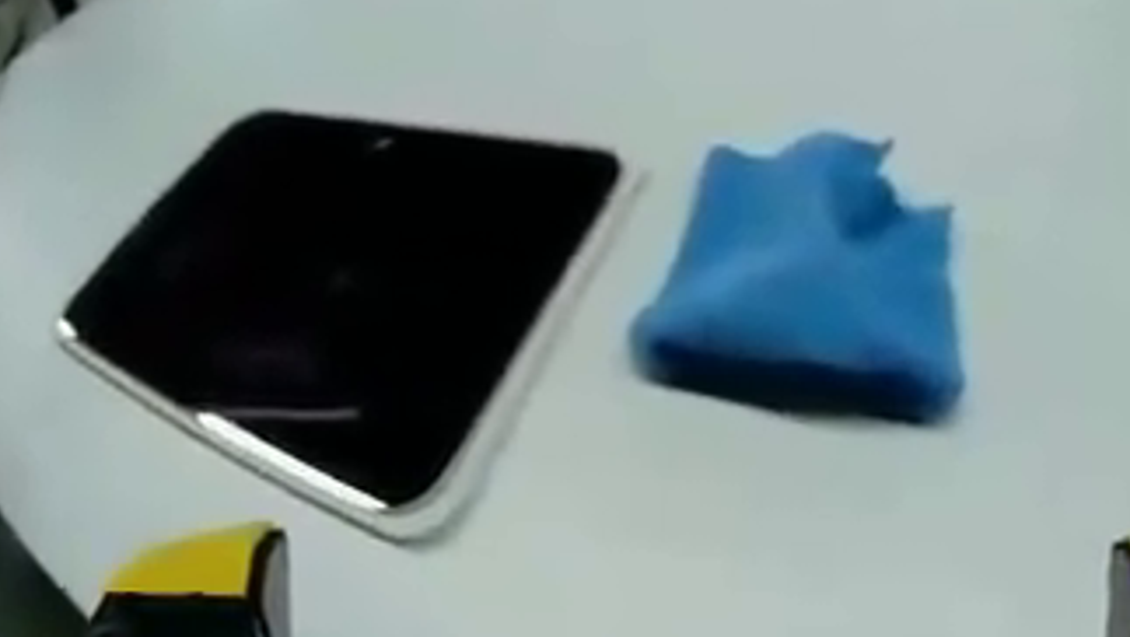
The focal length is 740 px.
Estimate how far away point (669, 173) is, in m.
0.276
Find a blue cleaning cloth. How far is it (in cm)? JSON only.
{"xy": [806, 295], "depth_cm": 19.7}
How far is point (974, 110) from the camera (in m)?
0.289
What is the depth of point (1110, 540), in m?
0.151
